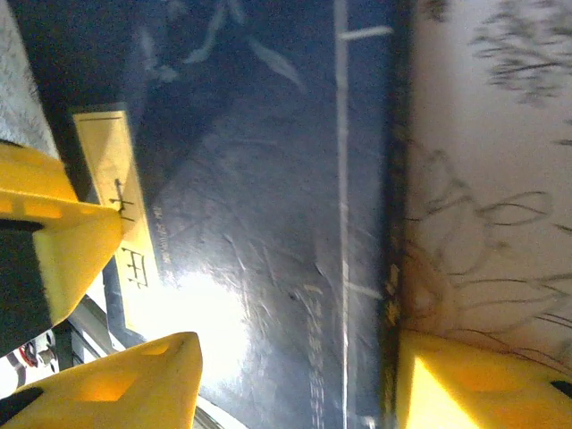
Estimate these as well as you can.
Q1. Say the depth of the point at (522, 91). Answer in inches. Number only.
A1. 2.4

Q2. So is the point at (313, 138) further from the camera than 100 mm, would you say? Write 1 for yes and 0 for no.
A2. 0

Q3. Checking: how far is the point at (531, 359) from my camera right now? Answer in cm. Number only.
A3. 7.3

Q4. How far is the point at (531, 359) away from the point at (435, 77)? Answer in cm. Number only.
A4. 6.2

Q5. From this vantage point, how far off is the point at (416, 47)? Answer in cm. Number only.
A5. 6.7

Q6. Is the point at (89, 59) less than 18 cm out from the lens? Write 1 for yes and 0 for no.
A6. 1

